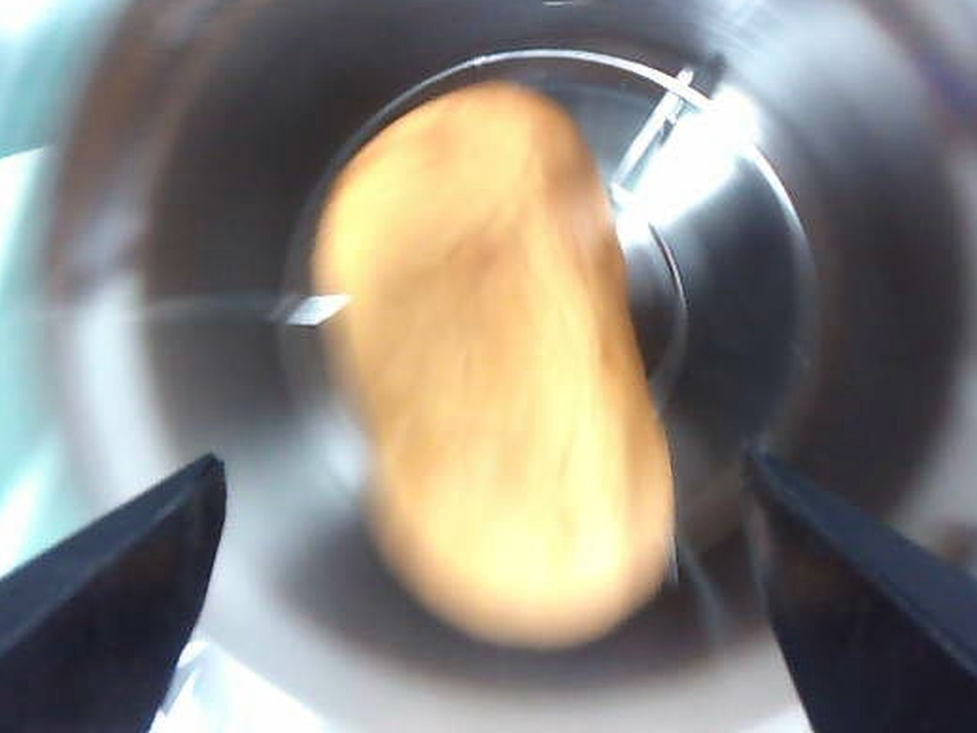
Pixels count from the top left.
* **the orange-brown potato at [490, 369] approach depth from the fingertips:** 0.017 metres
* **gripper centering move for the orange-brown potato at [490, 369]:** right by 0.000 metres, up by 0.009 metres
